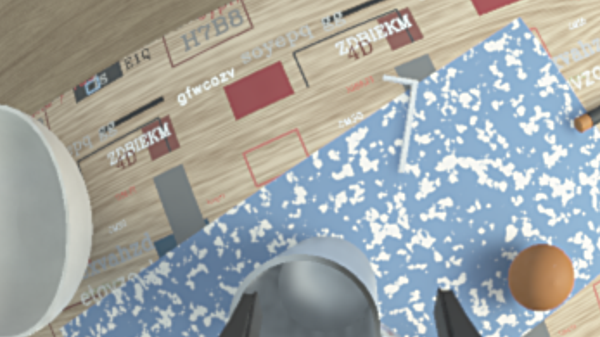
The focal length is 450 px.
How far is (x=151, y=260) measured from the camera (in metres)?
0.34

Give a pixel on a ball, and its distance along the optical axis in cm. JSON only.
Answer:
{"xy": [542, 277], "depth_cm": 24.9}

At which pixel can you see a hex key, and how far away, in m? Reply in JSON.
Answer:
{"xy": [408, 116], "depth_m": 0.310}

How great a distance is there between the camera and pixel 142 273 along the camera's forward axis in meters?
0.34

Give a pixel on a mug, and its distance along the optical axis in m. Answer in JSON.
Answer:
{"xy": [322, 322], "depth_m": 0.309}

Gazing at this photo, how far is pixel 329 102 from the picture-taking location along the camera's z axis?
324mm

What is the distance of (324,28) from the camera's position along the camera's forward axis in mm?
329

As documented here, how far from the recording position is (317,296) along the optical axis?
311mm

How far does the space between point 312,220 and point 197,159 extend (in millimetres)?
97

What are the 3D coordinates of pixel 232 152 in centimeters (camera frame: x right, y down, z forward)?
(-5.0, -1.1, 33.2)

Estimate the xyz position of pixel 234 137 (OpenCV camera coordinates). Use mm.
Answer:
(-49, -23, 333)

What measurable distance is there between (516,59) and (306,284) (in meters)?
0.23

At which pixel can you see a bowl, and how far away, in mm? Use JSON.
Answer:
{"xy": [6, 222], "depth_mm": 352}

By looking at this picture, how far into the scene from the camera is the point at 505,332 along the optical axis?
0.29 m

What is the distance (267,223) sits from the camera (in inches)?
12.75

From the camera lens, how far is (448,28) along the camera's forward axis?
0.32 meters
